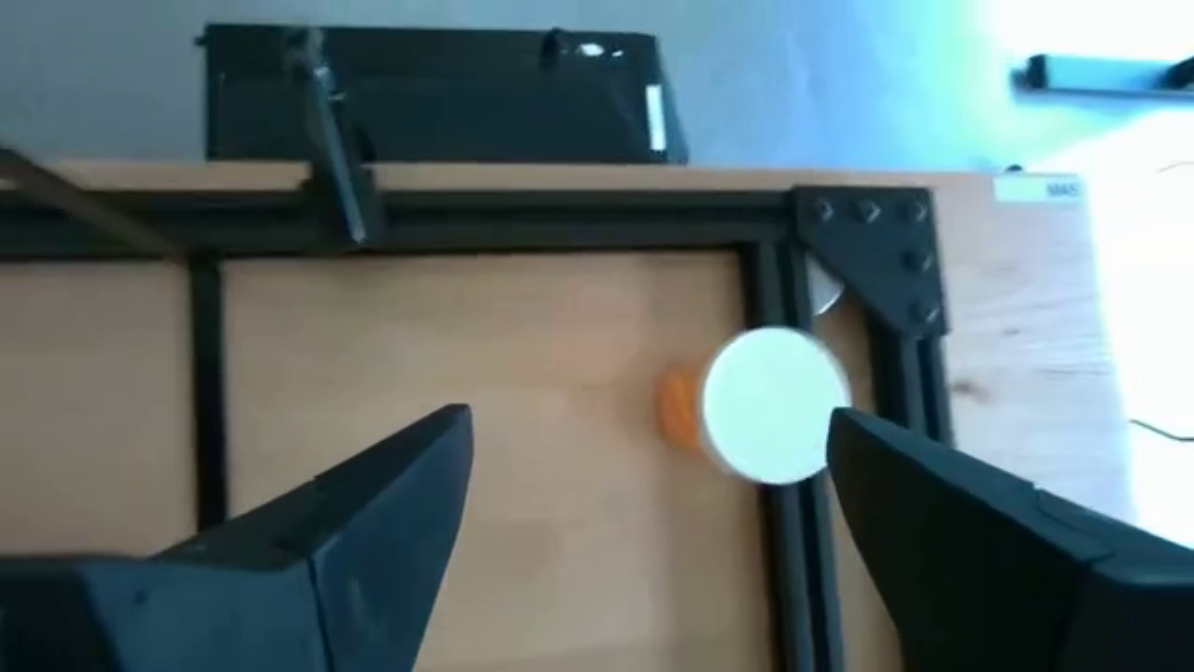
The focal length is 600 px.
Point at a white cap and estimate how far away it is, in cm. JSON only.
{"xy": [777, 383], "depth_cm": 17.5}
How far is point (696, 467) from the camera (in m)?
0.236
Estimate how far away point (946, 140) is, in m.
1.223
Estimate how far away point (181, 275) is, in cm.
21.3
